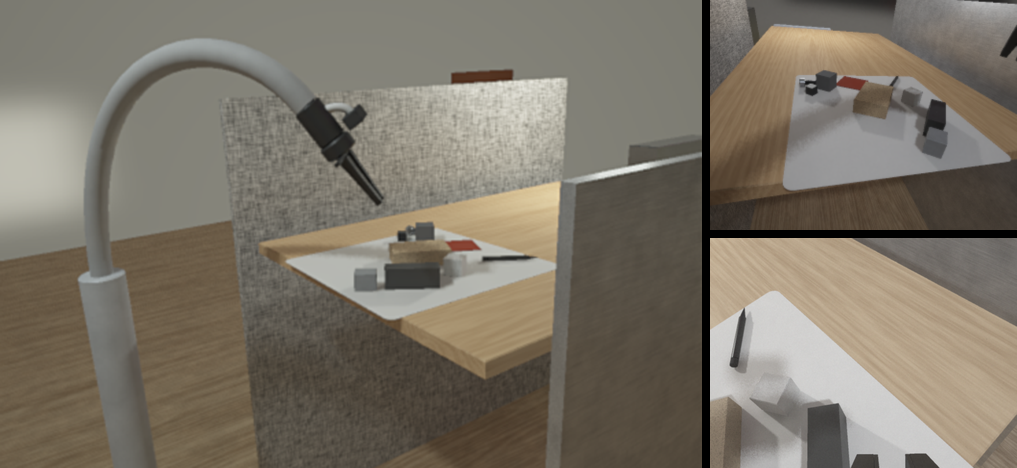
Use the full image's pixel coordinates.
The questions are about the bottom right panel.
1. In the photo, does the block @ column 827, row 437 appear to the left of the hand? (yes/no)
yes
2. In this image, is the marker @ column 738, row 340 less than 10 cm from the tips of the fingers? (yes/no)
no
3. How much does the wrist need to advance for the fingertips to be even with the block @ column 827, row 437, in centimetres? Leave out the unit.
15.4
